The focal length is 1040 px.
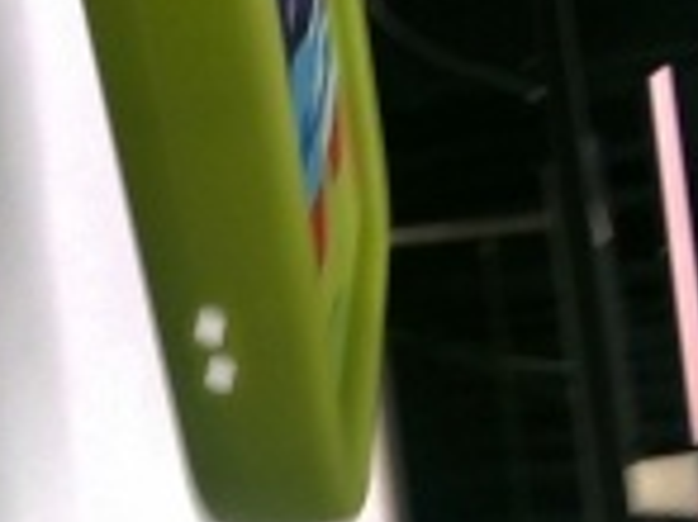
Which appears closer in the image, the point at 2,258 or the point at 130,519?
the point at 2,258

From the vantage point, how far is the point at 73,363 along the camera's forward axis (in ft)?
0.699

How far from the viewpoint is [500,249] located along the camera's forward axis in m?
1.616

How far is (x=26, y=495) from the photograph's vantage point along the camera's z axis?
0.192 meters

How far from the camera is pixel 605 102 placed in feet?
4.896

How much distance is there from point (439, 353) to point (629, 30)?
0.577 meters

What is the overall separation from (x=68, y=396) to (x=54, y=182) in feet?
0.144

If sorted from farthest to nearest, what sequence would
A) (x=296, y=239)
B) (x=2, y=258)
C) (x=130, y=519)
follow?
(x=130, y=519) > (x=2, y=258) > (x=296, y=239)

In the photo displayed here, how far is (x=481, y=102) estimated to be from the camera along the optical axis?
1.447 meters

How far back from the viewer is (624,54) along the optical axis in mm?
1441

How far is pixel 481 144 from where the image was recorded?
154.2 cm

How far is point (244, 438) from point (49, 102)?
141 mm

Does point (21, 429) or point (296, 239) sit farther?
point (21, 429)

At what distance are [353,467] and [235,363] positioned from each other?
1.8cm

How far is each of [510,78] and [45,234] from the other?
1263 millimetres

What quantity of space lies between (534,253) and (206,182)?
1.556 m

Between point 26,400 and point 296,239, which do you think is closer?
point 296,239

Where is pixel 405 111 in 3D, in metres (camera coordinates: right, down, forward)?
(0.080, -0.218, 1.490)

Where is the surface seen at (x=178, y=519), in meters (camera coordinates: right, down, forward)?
(-0.043, 0.063, 0.259)

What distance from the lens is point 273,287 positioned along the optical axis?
3.19 inches

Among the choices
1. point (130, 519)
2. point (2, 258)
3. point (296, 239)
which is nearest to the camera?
point (296, 239)

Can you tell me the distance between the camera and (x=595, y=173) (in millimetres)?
1046

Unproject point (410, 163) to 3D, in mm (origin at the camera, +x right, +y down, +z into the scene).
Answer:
(90, -149, 1565)
